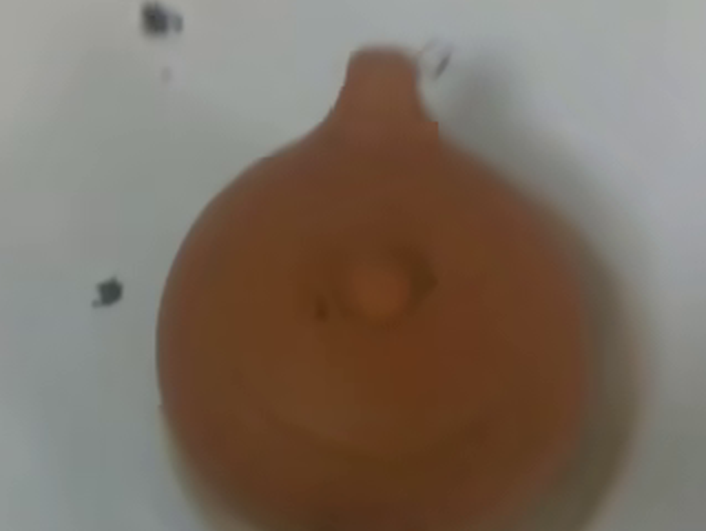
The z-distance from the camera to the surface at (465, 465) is 24 cm.
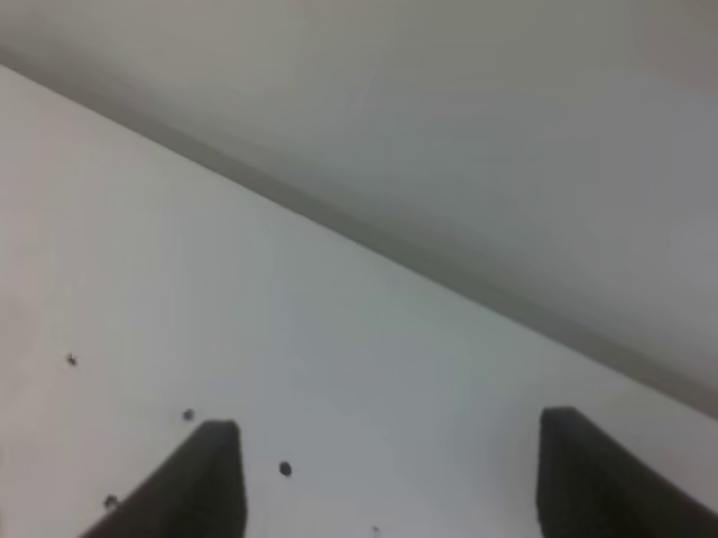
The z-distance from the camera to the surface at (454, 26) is 43 cm.
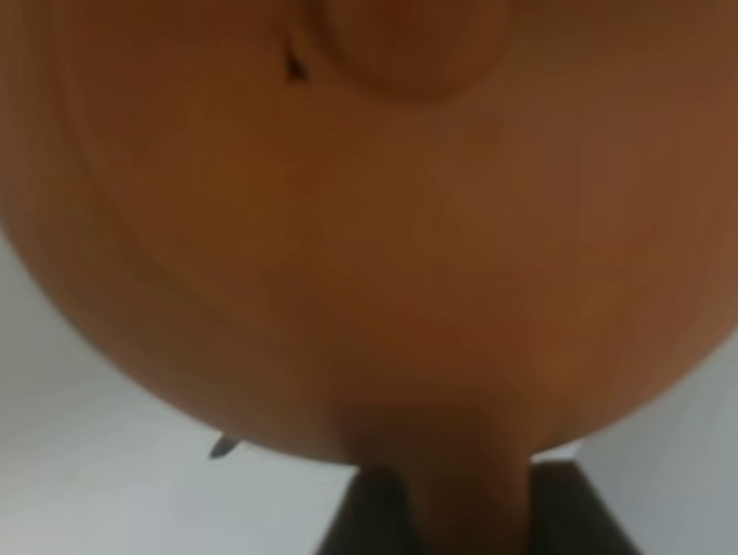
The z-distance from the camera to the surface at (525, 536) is 10 cm.
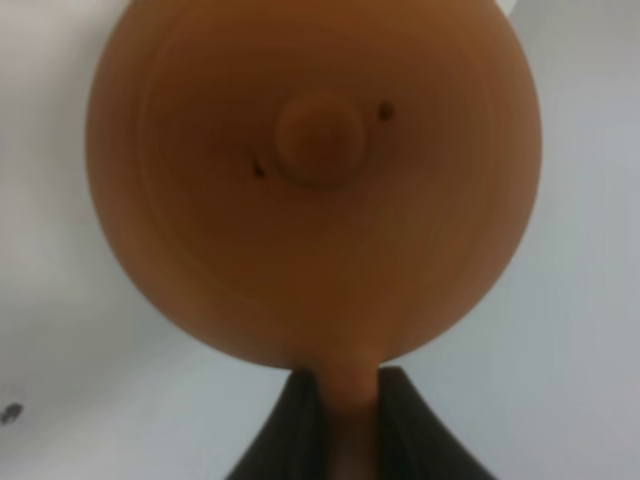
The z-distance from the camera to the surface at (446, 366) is 38 cm.
